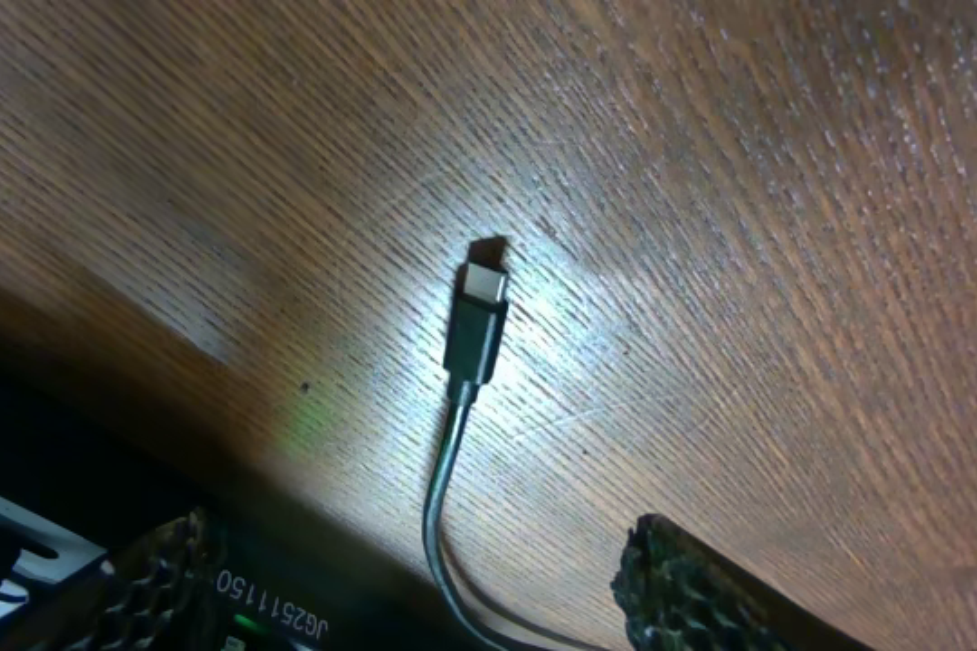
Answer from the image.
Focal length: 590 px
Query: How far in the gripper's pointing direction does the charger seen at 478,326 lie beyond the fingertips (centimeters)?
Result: 3.3 centimeters
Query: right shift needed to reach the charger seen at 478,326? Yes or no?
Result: Yes
